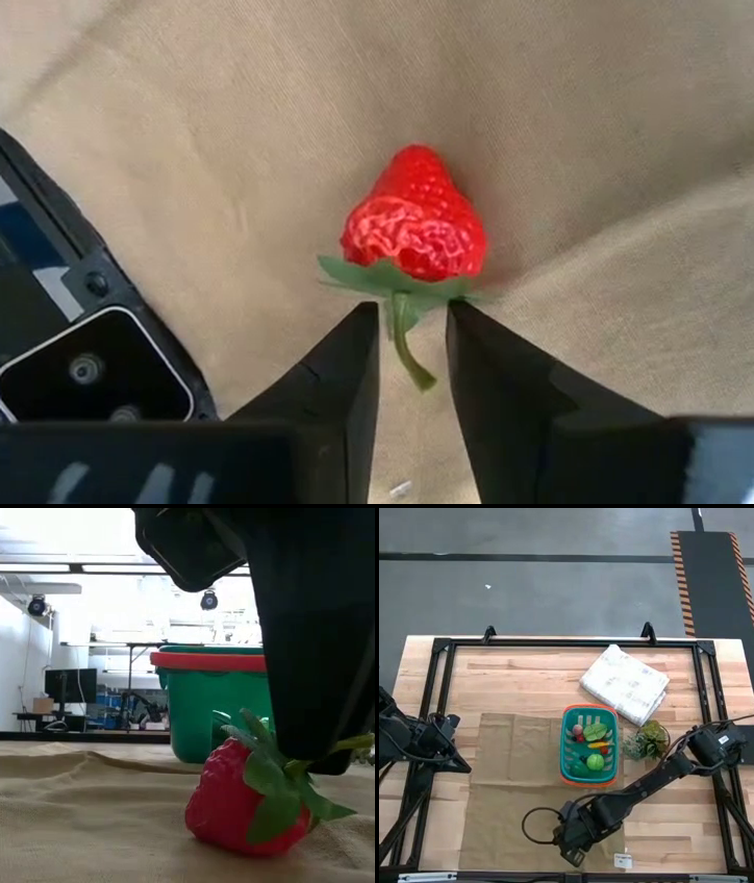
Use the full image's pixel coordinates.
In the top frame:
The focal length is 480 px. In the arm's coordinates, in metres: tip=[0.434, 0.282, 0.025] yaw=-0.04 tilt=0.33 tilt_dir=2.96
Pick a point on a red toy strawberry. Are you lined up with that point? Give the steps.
Red toy strawberry: pixel (412, 225)
Going straight down, the gripper lands at: (426, 308)
Gap right in the picture ≈ -0.003 m
Gap up in the picture ≈ 0.023 m
Picture right, in the arm's axes = (cos(yaw), sin(yaw)) = (cos(-0.04), sin(-0.04)) = (0.999, -0.040)
Picture up, in the arm's axes = (-sin(yaw), cos(yaw)) = (0.040, 0.999)
Move = gap right · picture right + gap up · picture up = -0.003 · (0.999, -0.040) + 0.023 · (0.040, 0.999) = (-0.002, 0.023) m
Target = tip + move = (0.434, 0.282) + (-0.002, 0.023) = (0.432, 0.305) m
Distance to move = √((-0.002)² + 0.023²) = 0.023 m
Lined up (within 0.02 m)? 0.023 ≥ 0.02, so no
